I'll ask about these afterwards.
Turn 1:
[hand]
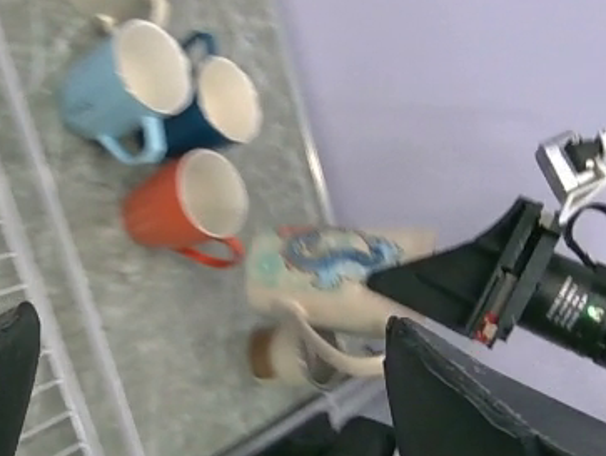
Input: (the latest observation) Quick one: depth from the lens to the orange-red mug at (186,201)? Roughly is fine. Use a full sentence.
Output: The distance between the lens and the orange-red mug at (186,201) is 61 cm.
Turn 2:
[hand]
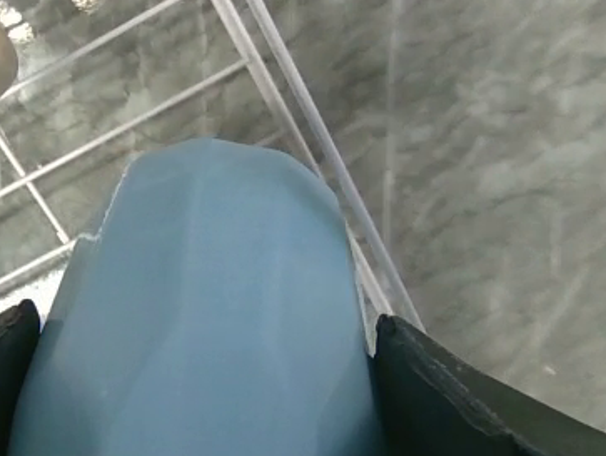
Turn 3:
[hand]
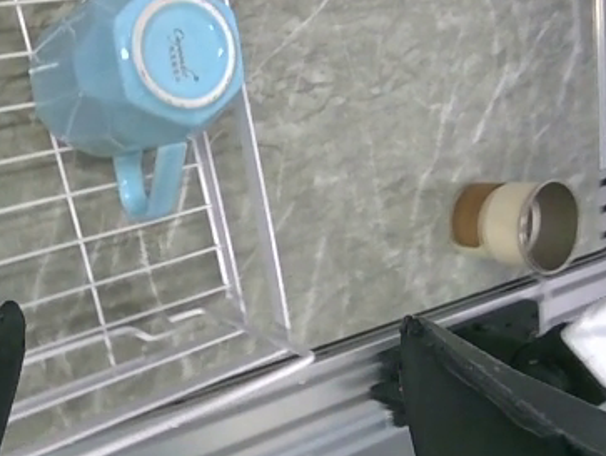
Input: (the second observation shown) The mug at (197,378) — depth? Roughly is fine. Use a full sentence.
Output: The distance between the camera and the mug at (197,378) comes out to 11 cm.
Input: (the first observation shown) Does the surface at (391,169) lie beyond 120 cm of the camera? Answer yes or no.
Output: No
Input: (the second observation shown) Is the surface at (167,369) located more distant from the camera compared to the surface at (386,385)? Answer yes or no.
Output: No
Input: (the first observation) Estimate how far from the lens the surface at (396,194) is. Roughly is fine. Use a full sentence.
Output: From the lens, the surface at (396,194) is about 93 cm away.
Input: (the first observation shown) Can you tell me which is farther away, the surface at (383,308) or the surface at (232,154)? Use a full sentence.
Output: Given the surface at (383,308) and the surface at (232,154), the farther one from the lens is the surface at (232,154).
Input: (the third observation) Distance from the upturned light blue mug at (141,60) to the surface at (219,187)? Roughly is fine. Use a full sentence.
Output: Measured point to point, the surface at (219,187) and the upturned light blue mug at (141,60) are 20 cm apart.
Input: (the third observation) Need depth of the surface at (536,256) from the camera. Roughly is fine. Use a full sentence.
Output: The z-distance from the camera to the surface at (536,256) is 56 cm.
